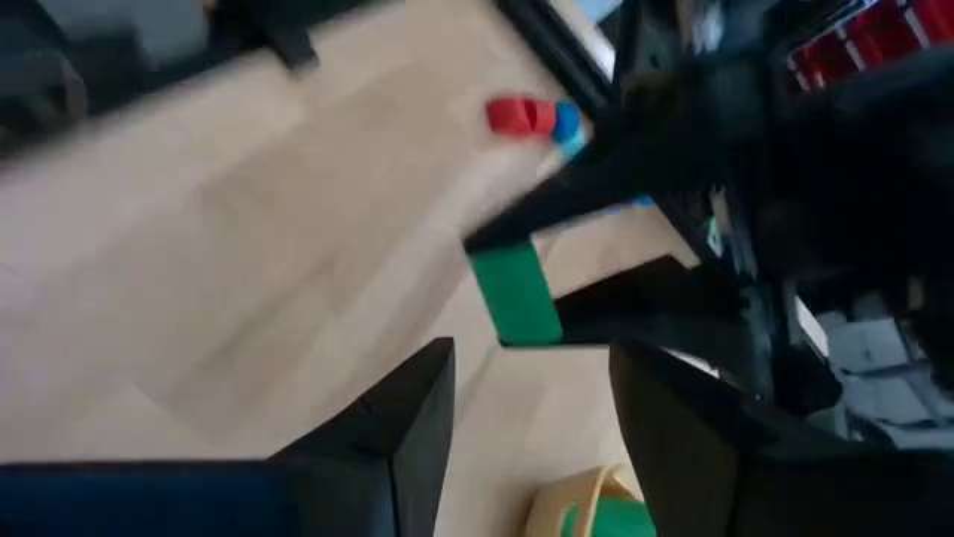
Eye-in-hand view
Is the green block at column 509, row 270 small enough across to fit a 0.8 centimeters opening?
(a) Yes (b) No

b

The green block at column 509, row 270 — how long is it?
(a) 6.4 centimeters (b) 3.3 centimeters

b

